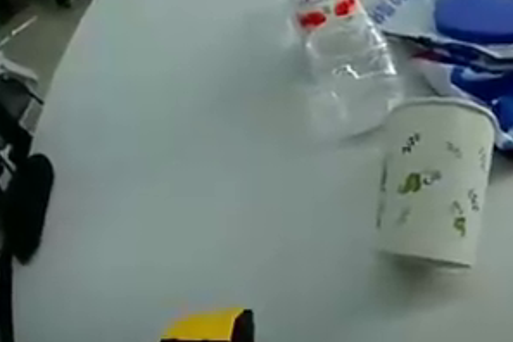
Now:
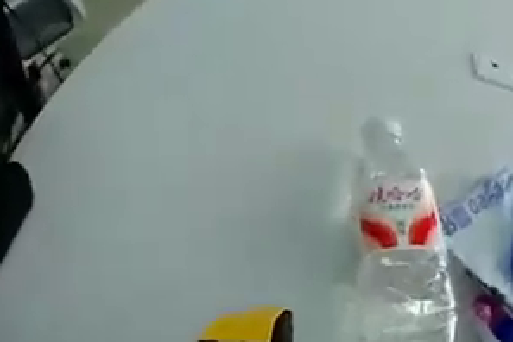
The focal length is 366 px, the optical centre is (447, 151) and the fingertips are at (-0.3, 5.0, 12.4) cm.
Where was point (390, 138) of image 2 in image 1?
out of view
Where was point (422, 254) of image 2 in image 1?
[350, 20]
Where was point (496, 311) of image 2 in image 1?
[432, 57]
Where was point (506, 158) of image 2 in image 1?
out of view
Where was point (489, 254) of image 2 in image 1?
[416, 25]
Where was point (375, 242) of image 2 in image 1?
[310, 26]
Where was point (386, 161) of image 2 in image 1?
out of view
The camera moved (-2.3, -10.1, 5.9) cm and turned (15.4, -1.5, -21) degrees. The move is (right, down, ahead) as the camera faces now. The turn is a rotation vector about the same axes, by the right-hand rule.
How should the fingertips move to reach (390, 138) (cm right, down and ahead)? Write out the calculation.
Same point in image 1: out of view, so can't triangulate
Depth by eye ~ 26.3 cm
Right of the camera = (x - centre x) * depth / focal length = (390 - 447) * 26.3 / 366 = -4.1 cm
Down from the camera = (y - centre y) * depth / focal length = (138 - 151) * 26.3 / 366 = -0.9 cm
From the fingertips = (right, down, depth) - fingertips = (-4.1, -0.9, 26.3) - (-0.3, 5.0, 12.4) = (-3.8, -5.9, 13.9) cm
Between the fingers? no
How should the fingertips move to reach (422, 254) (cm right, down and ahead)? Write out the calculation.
Same point in image 1: (350, 20)
Lens distortion: too large to triangulate
Depth by eye ~ 19.8 cm
Right of the camera = (x - centre x) * depth / focal length = (422 - 447) * 19.8 / 366 = -1.4 cm
Down from the camera = (y - centre y) * depth / focal length = (254 - 151) * 19.8 / 366 = 5.6 cm
From the fingertips = (right, down, depth) - fingertips = (-1.4, 5.6, 19.8) - (-0.3, 5.0, 12.4) = (-1.1, 0.6, 7.4) cm
Between the fingers? no
